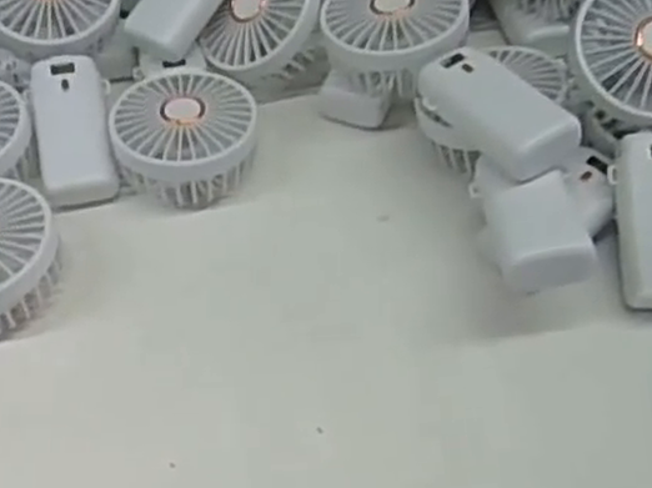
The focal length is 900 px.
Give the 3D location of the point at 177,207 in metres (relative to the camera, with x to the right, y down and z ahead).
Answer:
(-0.087, -0.021, 0.526)

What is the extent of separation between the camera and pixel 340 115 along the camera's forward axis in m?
0.588

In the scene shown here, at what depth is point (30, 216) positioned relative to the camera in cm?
47.6

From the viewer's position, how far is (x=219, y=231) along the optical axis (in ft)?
1.716

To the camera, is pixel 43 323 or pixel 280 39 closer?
pixel 43 323

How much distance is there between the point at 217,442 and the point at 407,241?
0.520 feet

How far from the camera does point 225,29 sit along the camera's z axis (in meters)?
0.579

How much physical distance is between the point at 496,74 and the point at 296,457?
0.754 feet

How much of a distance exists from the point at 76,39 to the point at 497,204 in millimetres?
279

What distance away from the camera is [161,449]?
1.468 feet

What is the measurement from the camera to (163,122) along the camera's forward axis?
52.4 centimetres

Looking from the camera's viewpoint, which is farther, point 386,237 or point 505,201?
point 386,237

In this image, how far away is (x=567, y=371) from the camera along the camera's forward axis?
470 millimetres

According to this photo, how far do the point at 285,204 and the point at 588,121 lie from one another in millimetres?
186

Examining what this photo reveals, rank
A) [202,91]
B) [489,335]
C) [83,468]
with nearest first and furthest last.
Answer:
[83,468]
[489,335]
[202,91]

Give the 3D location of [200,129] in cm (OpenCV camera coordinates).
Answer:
(-7.4, -6.7, 52.1)

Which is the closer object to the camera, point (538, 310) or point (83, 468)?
point (83, 468)

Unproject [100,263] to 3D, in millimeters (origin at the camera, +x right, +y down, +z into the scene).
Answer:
(-128, 11, 504)

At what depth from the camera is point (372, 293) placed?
505 mm

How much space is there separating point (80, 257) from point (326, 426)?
0.169 m

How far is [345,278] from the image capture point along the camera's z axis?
51.2 cm

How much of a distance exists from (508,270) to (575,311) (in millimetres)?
63

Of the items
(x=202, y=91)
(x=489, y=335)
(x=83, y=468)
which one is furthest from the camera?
(x=202, y=91)
